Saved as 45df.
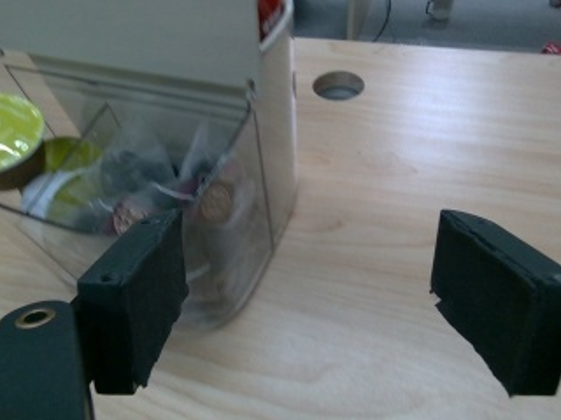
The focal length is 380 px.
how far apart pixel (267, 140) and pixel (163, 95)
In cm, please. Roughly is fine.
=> ~5 centimetres
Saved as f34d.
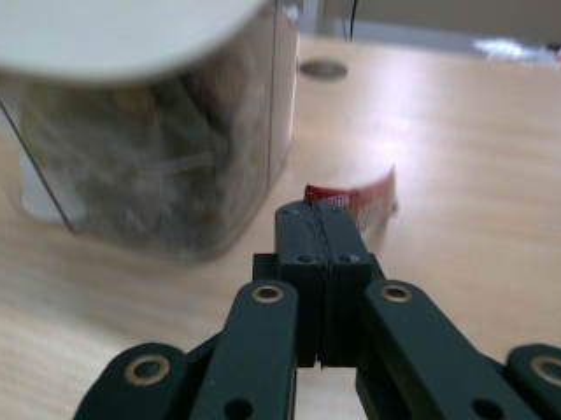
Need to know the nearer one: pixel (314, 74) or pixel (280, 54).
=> pixel (280, 54)
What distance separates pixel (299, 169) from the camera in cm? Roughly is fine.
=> ~26 centimetres
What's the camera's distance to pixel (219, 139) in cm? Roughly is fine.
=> ~16 centimetres
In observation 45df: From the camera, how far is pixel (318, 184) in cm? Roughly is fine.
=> ~29 centimetres
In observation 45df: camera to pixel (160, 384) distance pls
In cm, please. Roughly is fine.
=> ~21 centimetres
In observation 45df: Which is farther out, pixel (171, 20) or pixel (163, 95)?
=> pixel (163, 95)
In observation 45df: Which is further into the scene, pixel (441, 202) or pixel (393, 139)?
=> pixel (393, 139)
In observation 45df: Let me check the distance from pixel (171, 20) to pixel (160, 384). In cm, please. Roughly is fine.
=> ~19 centimetres
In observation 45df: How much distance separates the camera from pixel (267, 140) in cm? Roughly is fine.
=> ~20 centimetres
